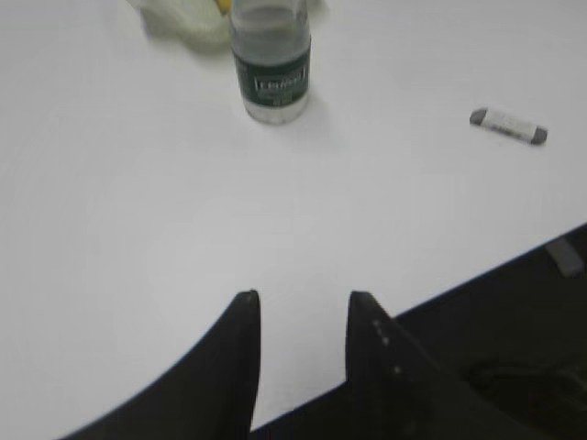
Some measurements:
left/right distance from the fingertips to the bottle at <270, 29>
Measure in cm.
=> 2.1 centimetres left
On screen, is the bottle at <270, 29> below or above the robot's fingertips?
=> above
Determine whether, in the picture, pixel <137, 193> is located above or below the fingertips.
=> above
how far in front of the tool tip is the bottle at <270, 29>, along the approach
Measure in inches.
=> 9.4 inches
